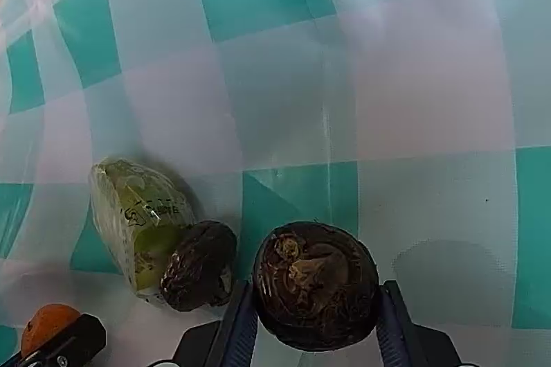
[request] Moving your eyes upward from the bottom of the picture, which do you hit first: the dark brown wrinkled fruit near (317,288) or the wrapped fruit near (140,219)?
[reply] The dark brown wrinkled fruit.
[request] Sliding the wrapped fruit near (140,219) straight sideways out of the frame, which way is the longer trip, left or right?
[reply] Right.
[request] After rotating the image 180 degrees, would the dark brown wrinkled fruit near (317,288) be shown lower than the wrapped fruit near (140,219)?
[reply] No.
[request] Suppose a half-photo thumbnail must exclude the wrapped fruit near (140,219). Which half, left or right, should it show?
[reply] Right.
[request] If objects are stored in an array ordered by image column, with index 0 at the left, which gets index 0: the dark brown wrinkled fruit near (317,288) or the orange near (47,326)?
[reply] The orange.
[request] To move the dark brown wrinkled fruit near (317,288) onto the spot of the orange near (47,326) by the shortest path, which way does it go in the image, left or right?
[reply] Left.
